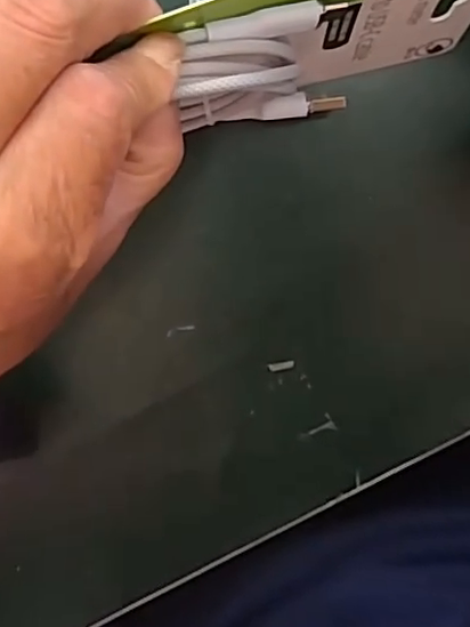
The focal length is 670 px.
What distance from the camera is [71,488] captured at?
291 millimetres

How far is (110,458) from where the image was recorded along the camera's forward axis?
0.952 ft

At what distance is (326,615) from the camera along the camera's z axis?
0.944 ft

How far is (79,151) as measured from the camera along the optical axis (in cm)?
13.4

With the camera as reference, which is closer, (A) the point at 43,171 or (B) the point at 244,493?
(A) the point at 43,171

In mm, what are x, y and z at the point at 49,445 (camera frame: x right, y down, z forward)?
(-77, 53, 282)

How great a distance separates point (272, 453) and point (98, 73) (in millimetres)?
196

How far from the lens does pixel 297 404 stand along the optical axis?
0.292 metres

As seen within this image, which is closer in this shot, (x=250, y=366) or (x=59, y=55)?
(x=59, y=55)

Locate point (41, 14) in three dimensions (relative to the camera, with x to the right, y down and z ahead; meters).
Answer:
(-0.039, -0.061, 0.126)

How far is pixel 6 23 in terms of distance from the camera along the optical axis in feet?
0.409

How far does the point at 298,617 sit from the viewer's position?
0.293 meters

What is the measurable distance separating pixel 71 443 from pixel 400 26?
0.204 m

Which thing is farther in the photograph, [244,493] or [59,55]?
[244,493]

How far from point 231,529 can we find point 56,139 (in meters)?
0.208

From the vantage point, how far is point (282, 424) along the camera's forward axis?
293mm

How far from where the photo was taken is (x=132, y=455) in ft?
0.958

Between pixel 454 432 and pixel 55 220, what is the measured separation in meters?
0.204

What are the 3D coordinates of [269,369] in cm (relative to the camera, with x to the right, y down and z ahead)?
(1.3, 2.1, 28.9)

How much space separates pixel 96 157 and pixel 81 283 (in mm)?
62
